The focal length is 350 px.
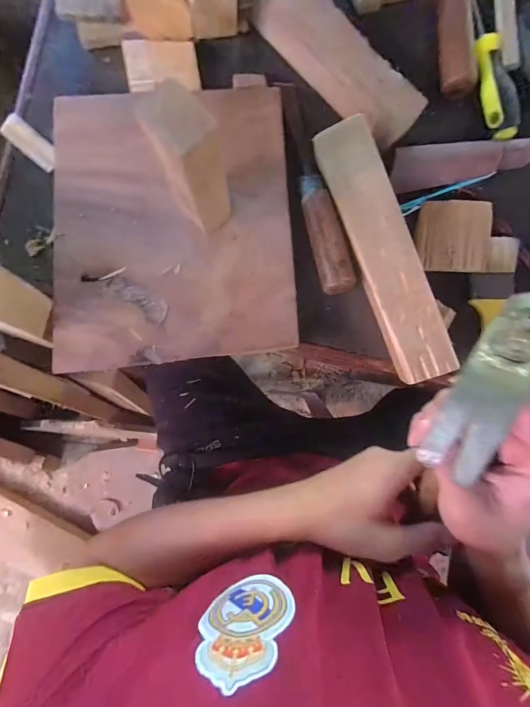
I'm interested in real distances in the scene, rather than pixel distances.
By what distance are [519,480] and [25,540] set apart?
4.014ft

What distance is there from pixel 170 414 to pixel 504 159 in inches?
20.16

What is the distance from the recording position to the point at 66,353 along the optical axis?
32.2 centimetres

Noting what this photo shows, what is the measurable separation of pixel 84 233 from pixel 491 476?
386 mm

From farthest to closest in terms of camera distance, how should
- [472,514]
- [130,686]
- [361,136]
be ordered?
[361,136] > [472,514] > [130,686]

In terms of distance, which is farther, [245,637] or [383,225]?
[383,225]

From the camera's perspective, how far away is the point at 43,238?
1.153 feet

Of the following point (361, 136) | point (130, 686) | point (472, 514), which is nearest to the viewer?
point (130, 686)

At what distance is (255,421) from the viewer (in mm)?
512

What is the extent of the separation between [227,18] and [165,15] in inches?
2.37

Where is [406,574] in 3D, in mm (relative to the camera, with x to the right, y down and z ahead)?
(105, 164, 256)

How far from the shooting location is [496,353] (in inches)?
6.68

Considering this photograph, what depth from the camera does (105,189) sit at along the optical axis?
0.329m

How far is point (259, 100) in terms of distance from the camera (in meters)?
0.330

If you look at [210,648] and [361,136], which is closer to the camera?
[210,648]

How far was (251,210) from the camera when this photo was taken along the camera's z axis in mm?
327

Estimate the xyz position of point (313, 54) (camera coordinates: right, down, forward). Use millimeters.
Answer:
(47, -286, 331)

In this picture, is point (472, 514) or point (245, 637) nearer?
point (245, 637)

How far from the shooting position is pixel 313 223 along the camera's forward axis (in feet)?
1.094

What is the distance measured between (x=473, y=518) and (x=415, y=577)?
2.95 inches

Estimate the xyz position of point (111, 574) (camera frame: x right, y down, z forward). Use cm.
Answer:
(-13.0, 18.7, 29.2)

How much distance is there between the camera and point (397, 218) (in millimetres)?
306

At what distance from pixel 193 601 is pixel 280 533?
0.077m
